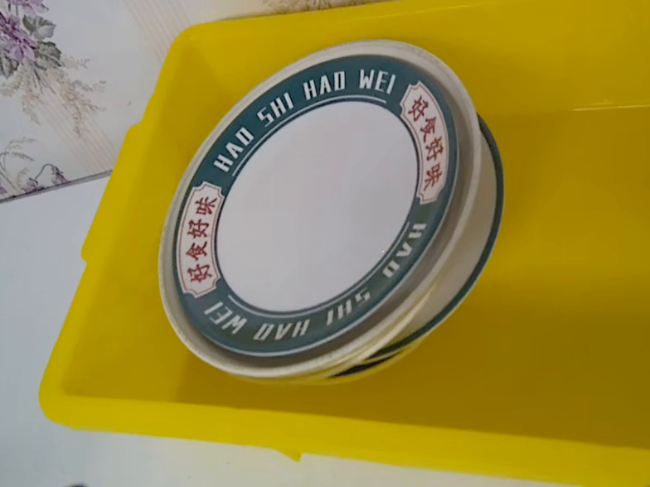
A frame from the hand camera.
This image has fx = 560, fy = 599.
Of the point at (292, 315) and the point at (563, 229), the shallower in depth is the point at (292, 315).
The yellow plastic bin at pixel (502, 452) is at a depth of 20.9 cm.
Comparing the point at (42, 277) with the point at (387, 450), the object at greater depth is the point at (42, 277).
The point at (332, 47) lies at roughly 34.9 cm from the camera.
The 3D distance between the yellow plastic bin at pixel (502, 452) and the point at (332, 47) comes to 24.3 cm.
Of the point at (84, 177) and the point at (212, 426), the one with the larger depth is the point at (84, 177).
